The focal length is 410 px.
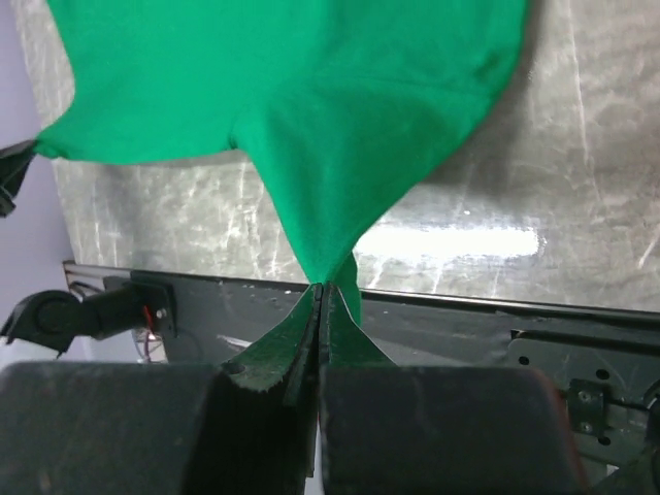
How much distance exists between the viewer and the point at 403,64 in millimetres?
253

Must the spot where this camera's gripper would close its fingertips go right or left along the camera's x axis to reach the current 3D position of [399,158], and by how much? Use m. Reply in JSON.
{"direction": "right", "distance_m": 0.040}

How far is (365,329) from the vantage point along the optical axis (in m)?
0.329

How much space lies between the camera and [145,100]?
0.430 metres

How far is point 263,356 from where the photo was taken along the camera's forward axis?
3.30 inches

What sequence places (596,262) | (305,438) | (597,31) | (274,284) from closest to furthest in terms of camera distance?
(305,438) < (597,31) < (596,262) < (274,284)

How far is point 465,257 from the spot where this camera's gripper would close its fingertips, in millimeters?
146

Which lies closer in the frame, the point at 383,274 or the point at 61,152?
the point at 383,274

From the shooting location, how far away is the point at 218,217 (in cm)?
41.9

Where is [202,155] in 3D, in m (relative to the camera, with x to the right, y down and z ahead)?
(-0.130, -0.087, 0.389)

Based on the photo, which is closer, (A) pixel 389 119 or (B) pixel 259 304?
(A) pixel 389 119

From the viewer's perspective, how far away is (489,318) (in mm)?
263

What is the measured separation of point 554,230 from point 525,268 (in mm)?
29

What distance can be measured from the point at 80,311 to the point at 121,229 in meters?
0.129

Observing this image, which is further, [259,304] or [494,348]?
[259,304]

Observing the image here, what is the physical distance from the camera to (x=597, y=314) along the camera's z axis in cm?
22.4

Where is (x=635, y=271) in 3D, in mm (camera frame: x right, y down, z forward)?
(155, 14, 209)

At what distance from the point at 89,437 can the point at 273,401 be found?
0.020 meters

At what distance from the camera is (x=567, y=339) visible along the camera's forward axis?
226 millimetres

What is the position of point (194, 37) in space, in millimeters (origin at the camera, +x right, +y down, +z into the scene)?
(-132, -191, 370)

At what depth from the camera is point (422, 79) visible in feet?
0.810

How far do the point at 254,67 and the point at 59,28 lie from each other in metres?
0.365

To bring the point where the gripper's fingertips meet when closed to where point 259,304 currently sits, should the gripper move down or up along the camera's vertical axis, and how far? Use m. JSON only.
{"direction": "down", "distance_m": 0.041}

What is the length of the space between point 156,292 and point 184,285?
0.201 ft

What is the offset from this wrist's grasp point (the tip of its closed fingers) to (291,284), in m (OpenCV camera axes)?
(-0.038, 0.017, 0.225)

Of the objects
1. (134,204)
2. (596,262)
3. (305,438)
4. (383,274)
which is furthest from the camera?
(134,204)

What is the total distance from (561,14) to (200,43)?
297 millimetres
